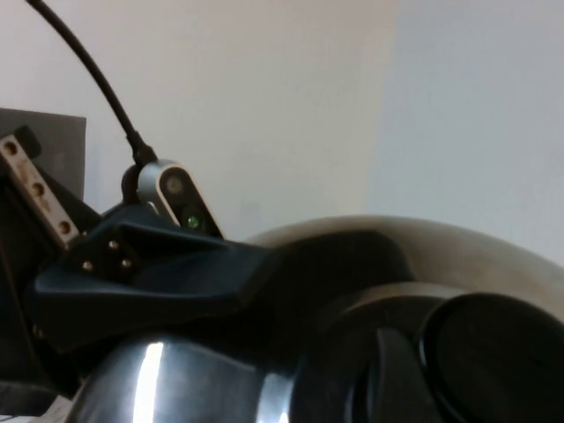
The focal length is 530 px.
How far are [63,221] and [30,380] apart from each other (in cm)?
5.3

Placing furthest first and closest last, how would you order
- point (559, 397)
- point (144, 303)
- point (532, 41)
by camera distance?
1. point (532, 41)
2. point (144, 303)
3. point (559, 397)

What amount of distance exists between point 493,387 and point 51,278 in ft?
0.40

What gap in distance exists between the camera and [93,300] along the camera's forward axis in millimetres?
146

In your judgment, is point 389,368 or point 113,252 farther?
point 113,252

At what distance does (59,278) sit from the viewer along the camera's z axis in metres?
0.16

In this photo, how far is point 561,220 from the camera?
0.61m

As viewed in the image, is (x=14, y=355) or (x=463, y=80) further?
(x=463, y=80)

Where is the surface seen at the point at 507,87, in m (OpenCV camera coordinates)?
(0.255, -0.152, 0.606)

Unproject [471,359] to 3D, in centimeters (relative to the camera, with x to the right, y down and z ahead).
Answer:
(3.5, 2.5, 9.7)

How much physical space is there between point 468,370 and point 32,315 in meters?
0.12

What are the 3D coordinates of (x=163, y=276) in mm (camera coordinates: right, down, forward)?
(-33, 15, 152)

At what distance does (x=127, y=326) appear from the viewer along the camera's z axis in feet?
0.47

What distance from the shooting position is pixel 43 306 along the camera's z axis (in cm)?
14.8

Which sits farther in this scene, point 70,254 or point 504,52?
point 504,52

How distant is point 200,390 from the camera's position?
0.412ft

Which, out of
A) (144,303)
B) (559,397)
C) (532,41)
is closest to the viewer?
(559,397)

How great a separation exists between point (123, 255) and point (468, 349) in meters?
0.11

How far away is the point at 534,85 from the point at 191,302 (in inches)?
22.80

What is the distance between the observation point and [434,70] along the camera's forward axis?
0.63 meters

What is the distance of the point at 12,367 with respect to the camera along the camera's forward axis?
0.16 meters

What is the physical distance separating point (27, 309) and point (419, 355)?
0.357 ft

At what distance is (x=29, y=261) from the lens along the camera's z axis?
171 mm
